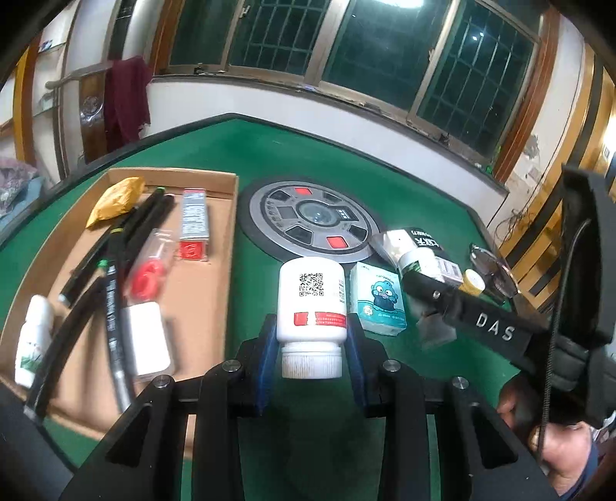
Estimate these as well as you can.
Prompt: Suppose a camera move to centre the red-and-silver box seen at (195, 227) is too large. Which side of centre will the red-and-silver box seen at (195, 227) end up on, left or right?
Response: right

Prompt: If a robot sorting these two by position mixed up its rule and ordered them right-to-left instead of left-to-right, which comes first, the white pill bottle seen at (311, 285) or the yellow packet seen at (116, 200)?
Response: the white pill bottle

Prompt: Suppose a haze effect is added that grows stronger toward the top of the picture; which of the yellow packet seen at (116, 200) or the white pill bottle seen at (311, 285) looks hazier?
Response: the yellow packet

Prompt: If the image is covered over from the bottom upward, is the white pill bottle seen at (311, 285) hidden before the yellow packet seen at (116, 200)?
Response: yes

